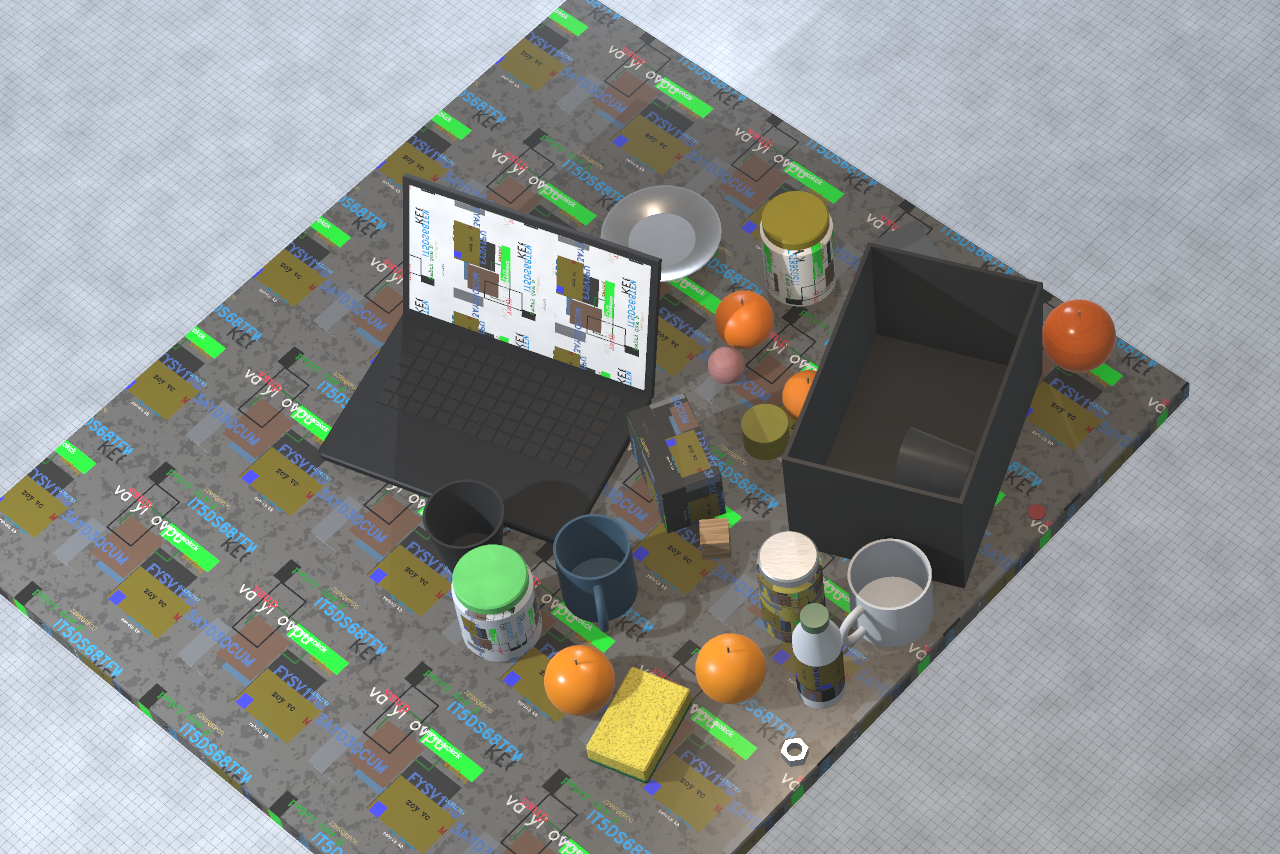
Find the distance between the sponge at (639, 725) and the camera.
12.4 ft
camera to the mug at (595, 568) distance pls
12.9 ft
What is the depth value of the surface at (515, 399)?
13.3 ft
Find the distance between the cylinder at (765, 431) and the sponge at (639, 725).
1.3 ft
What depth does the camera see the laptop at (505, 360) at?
13.4 ft
